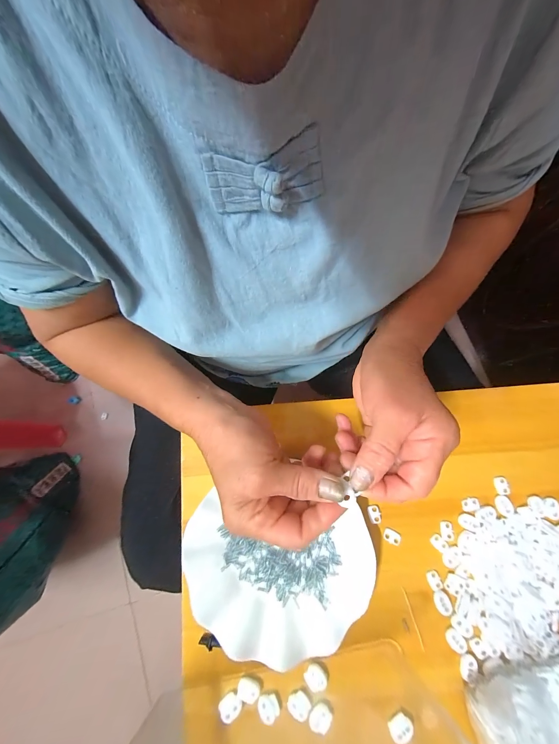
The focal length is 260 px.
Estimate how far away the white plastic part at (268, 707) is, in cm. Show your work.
Edges: (269, 693), (268, 725)
Real size ≈ 3.2 cm
Size in the image = √((269 − 268)² + (725 − 693)²) = 32 px
Distance from the camera = focal length × real size / size in the image = 260 × 3.2 / 32 = 26.0 cm
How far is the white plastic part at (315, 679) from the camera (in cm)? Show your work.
Edges: (315, 662), (315, 693)
Real size ≈ 3.2 cm
Size in the image = 693 − 662 = 31 px
Distance from the camera = focal length × real size / size in the image = 260 × 3.2 / 31 = 26.8 cm
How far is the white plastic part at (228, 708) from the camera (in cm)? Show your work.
Edges: (220, 719), (240, 699)
Real size ≈ 2.8 cm
Size in the image = √((240 − 220)² + (719 − 699)²) = 28 px
Distance from the camera = focal length × real size / size in the image = 260 × 2.8 / 28 = 26.0 cm
